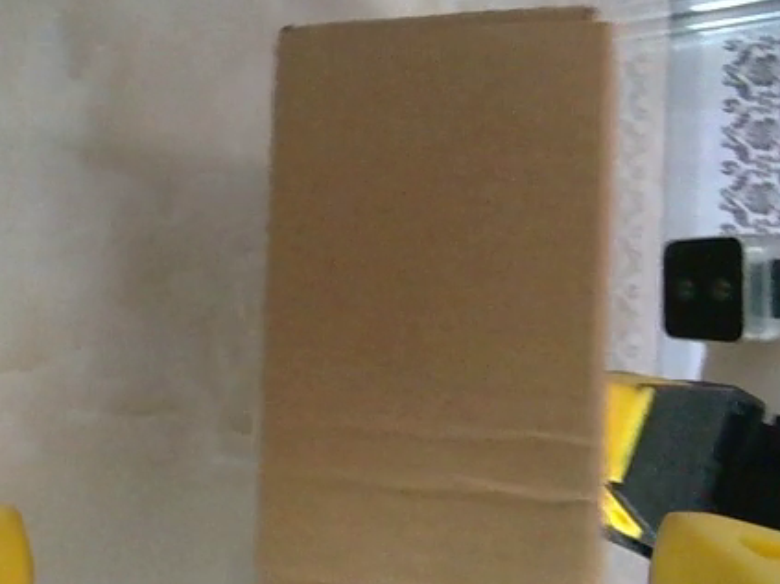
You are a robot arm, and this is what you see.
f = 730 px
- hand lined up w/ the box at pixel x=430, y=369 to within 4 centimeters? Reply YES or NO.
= YES
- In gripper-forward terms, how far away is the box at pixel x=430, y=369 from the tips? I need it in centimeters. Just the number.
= 1.9
